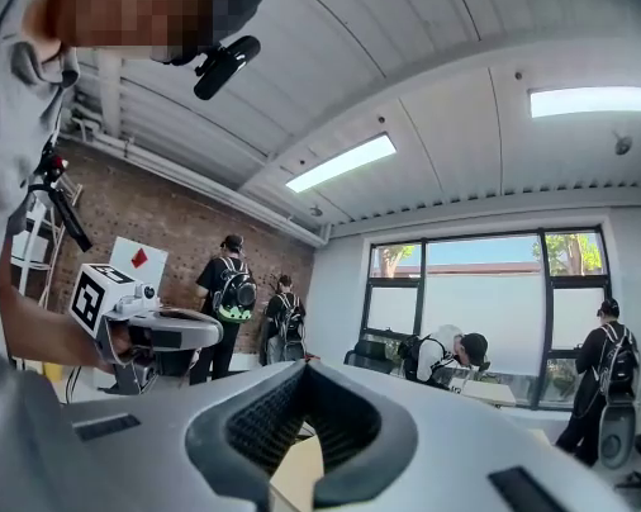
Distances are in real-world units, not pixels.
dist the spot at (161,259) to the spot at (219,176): 1.51 m.
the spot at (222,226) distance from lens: 2.59 m.
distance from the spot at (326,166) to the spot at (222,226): 1.79 m.
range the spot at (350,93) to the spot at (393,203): 1.74 m.
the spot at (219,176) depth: 2.48 m.
